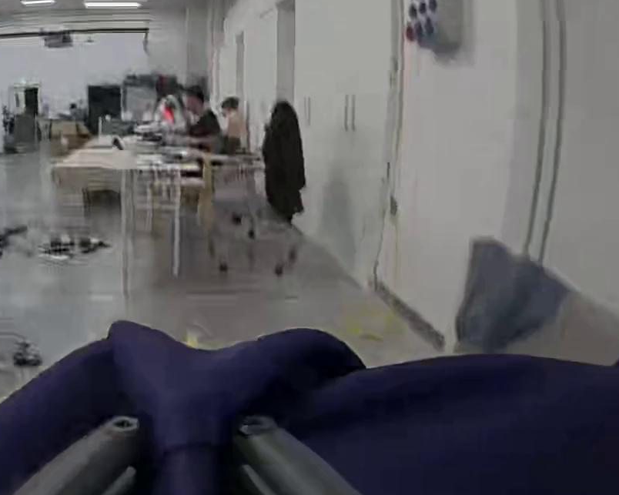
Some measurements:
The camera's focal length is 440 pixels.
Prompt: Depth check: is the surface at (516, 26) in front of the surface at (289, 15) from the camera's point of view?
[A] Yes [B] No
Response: A

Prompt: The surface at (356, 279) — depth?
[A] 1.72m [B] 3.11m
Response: B

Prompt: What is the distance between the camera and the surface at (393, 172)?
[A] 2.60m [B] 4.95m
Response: A

